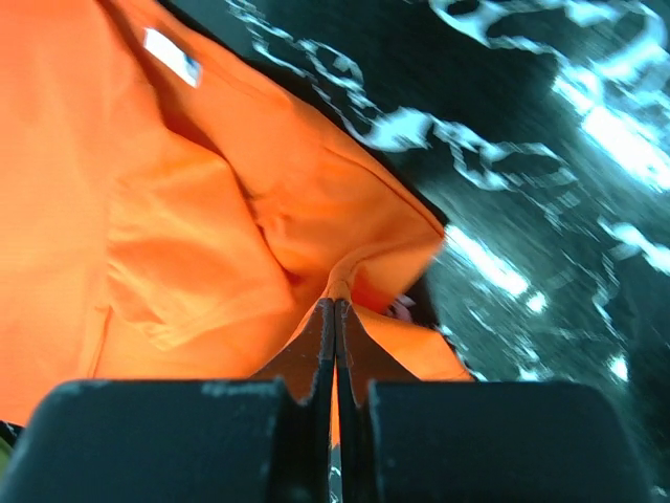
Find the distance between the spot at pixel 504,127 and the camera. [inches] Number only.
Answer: 6.1
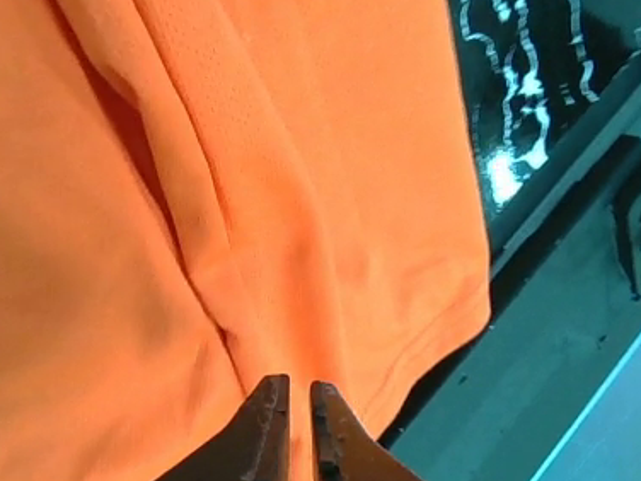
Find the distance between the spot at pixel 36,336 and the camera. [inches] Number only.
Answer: 5.7
